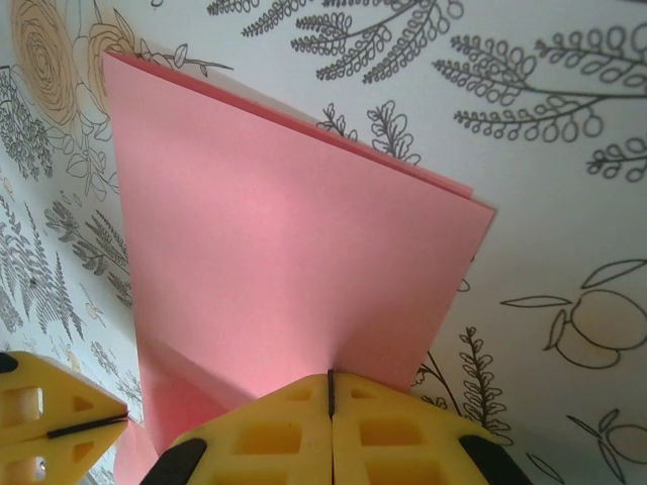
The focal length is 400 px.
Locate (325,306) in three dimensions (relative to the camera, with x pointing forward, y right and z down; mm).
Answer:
(86, 0, 14)

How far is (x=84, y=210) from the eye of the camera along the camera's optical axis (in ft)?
0.474

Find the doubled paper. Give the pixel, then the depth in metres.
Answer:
[283, 232], 0.085 metres

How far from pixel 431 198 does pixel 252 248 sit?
46mm

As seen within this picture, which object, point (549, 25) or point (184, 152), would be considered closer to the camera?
point (549, 25)

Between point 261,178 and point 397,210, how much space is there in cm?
3.1

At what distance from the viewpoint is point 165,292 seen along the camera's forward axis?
12.5cm

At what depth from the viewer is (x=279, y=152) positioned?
7.8cm

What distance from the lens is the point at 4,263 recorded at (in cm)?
23.9

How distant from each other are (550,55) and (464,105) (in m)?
0.012

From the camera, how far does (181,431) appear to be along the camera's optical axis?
0.523 feet

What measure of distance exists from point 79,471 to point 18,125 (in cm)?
12.9

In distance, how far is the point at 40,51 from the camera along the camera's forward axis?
0.402ft

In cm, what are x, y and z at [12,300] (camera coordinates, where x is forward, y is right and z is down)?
(26.0, -20.9, 3.9)

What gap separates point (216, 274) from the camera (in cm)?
10.5

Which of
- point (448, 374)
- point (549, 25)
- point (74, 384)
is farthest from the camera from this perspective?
point (74, 384)

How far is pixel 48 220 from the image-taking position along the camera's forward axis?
0.170m

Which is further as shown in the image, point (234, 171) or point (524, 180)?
point (234, 171)
